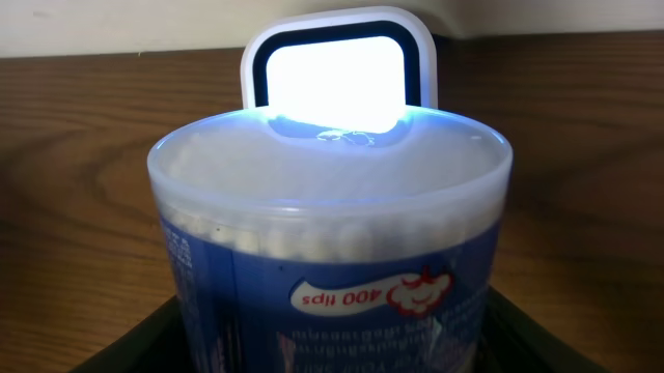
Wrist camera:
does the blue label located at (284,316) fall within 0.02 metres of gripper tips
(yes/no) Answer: no
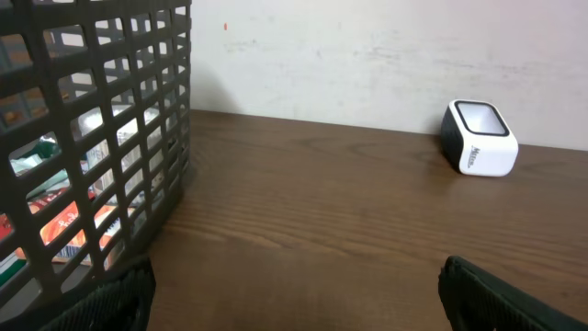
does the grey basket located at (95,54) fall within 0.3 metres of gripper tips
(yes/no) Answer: yes
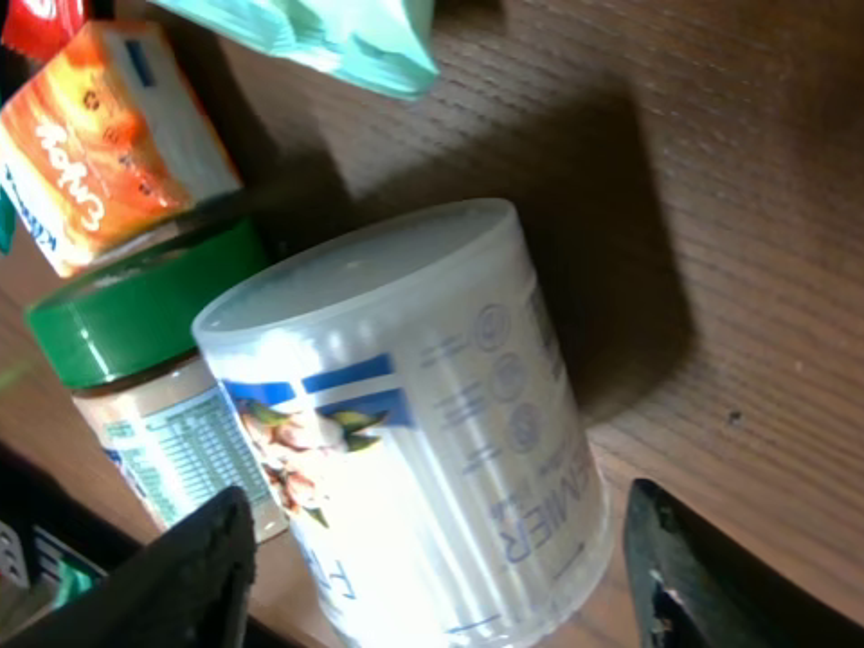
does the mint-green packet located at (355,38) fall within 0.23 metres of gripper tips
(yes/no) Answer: yes
